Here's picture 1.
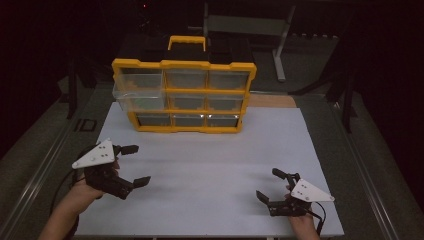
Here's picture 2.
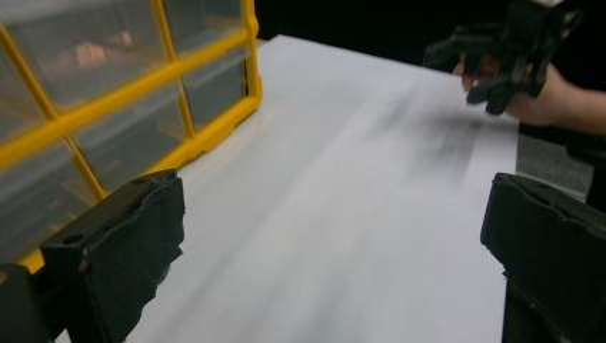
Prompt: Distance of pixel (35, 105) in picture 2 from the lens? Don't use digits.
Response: Twenty-two centimetres.

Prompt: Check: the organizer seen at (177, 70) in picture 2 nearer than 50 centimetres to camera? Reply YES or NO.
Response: YES.

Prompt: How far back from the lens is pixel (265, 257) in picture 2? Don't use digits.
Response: Twenty-nine centimetres.

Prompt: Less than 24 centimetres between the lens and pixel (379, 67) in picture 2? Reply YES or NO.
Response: NO.

